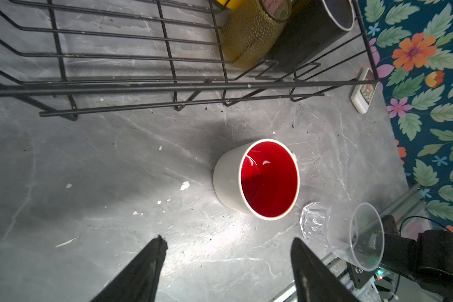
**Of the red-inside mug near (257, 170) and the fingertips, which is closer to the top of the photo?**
The red-inside mug near (257, 170)

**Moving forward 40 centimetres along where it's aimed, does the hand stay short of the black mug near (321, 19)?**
No

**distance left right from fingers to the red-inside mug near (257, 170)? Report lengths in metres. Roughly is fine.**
0.05 metres right

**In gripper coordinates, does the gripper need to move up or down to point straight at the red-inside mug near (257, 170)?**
Down

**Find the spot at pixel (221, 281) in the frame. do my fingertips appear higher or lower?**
Higher

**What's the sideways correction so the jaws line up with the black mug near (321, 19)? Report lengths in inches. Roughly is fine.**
5 inches right

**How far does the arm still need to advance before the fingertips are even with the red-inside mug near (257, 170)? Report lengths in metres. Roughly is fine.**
0.16 metres

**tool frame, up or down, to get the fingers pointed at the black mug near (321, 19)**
Up

